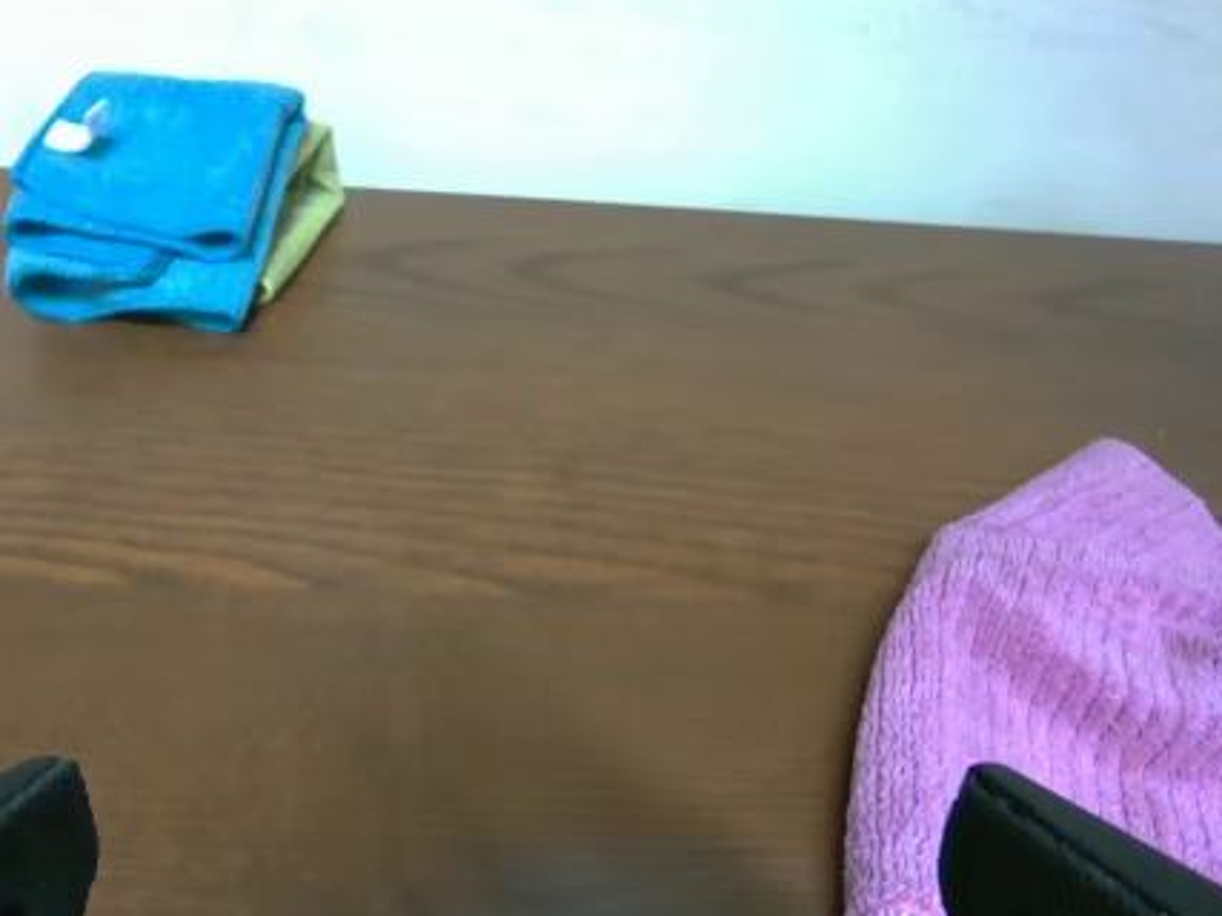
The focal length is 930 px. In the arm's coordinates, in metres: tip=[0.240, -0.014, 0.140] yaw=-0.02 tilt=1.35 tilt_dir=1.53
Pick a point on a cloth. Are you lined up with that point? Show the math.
Cloth: pixel (144, 213)
Spot straight below the gripper: below the image
Gap right in the image ≈ -0.163 m
Gap up in the image ≈ 0.366 m
Image right, in the arm's axes = (cos(yaw), sin(yaw)) = (cos(-0.02), sin(-0.02)) = (1.000, -0.020)
Image up, in the arm's axes = (-sin(yaw), cos(yaw)) = (0.020, 1.000)
Move = gap right × image right + gap up × image up = -0.163 × (1.000, -0.020) + 0.366 × (0.020, 1.000) = (-0.156, 0.369) m
New position = tip + move = (0.240, -0.014) + (-0.156, 0.369) = (0.084, 0.355) m
Distance to move = √((-0.156)² + 0.369²) = 0.401 m
Lined up (within 0.02 m)? 0.401 ≥ 0.02, so no
